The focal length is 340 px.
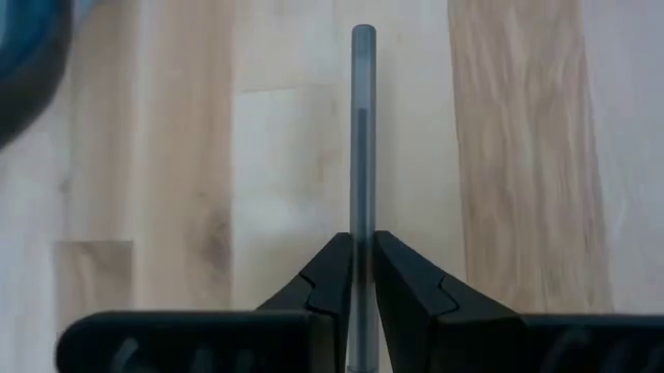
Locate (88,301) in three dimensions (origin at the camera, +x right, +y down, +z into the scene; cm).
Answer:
(-10.2, 4.8, 14.0)

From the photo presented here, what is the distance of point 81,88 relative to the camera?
150mm

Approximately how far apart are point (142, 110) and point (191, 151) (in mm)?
30

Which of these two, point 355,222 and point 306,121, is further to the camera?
point 306,121

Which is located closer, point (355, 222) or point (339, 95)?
point (355, 222)

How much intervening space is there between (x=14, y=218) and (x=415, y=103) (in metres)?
0.18

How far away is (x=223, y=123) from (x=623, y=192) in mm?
149

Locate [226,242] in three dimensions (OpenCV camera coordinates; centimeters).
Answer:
(-4.2, 2.2, 13.3)

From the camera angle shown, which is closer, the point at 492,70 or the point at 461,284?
the point at 461,284

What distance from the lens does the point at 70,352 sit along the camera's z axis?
35 mm

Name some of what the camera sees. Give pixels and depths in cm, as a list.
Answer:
- grey pen (362,134): 10.6 cm

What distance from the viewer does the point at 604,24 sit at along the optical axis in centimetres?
12.1

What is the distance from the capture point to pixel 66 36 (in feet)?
0.50

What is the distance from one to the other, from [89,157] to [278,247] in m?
0.09

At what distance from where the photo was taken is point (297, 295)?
6.5 cm

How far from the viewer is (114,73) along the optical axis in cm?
14.9

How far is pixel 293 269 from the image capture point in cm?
12.8

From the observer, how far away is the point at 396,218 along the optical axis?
0.12 meters
